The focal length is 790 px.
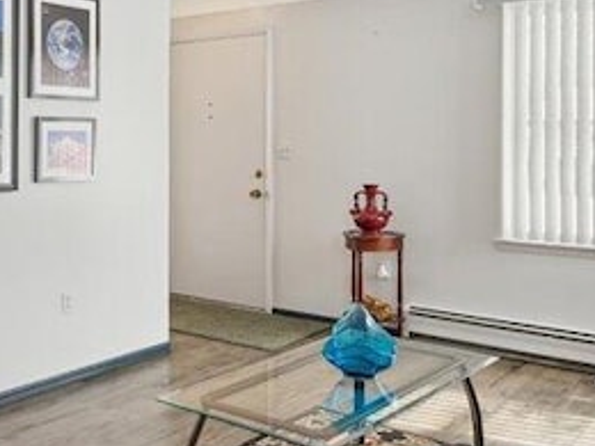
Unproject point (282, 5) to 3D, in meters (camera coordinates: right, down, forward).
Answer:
(-0.11, -1.51, 5.46)

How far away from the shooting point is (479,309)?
5.03 meters

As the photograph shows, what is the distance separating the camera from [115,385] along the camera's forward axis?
13.2 feet

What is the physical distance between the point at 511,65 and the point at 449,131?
519mm

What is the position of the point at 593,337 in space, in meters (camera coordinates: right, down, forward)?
(1.52, 0.58, 4.68)

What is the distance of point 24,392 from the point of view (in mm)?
3705

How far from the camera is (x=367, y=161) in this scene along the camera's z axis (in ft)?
17.4

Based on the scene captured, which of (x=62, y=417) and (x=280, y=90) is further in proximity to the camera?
(x=280, y=90)

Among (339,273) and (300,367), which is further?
(339,273)

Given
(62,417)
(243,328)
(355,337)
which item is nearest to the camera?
(355,337)

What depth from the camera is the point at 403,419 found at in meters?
3.77

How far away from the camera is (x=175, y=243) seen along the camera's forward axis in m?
6.12

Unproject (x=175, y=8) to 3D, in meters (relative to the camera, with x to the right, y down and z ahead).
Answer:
(-0.92, -1.62, 5.80)

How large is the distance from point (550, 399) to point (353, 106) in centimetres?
210

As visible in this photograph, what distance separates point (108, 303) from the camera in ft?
13.9

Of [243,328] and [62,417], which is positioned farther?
[243,328]

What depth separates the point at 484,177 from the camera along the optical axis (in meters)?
4.94

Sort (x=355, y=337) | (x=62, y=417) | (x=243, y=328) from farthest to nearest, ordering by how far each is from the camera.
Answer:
1. (x=243, y=328)
2. (x=62, y=417)
3. (x=355, y=337)

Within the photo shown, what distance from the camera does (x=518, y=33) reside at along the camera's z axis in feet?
15.6

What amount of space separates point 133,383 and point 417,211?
2110mm

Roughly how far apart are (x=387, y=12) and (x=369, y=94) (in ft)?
1.74

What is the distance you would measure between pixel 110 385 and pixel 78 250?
0.70m

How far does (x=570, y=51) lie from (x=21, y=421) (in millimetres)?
3446
